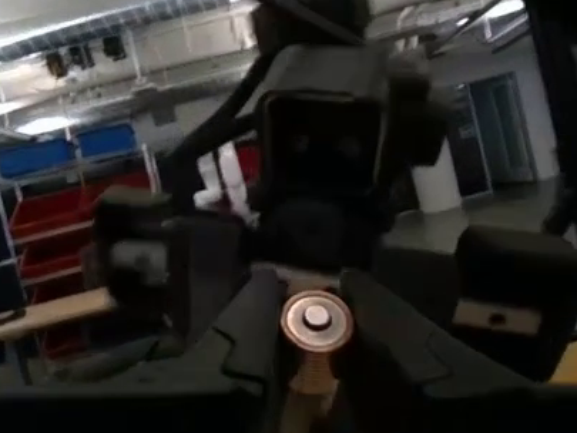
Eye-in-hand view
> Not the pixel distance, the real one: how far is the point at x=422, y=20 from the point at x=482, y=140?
1.51 m.
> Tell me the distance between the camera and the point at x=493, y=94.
5.36 m.
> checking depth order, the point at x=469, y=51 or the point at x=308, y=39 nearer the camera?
The point at x=308, y=39.
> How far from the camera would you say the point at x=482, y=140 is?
5.37 m.
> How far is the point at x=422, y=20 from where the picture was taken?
5.19 m.
